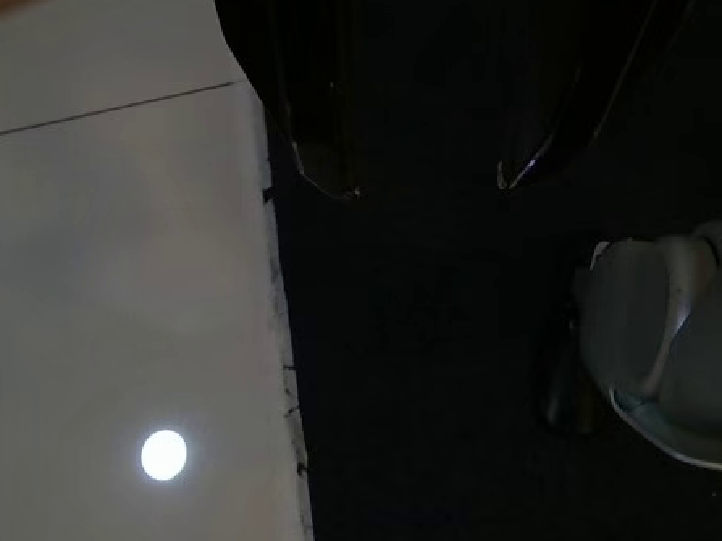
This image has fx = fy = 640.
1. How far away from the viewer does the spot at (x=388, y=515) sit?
57.2 cm
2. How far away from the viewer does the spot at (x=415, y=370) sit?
59.9 cm
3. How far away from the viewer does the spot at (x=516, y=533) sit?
56.0 cm
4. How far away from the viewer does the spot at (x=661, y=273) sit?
28.9 cm
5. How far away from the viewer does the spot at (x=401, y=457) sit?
58.3 cm
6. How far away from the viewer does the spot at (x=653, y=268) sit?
30.0 cm
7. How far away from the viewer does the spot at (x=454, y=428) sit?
58.6 cm
